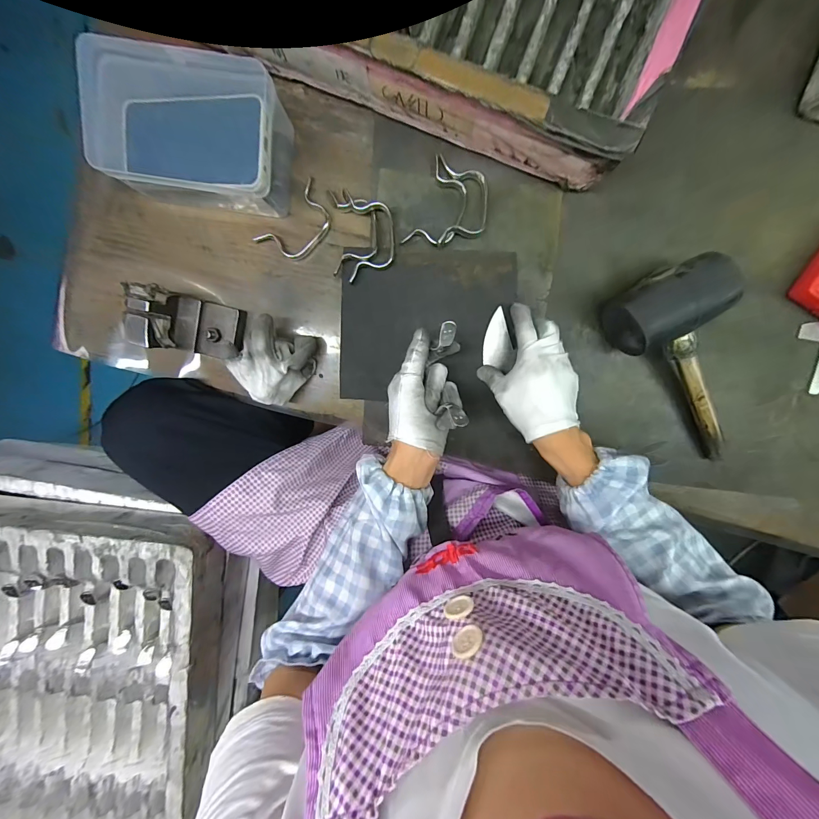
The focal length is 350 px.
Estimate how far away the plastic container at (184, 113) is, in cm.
36.9
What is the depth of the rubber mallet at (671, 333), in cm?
39.0
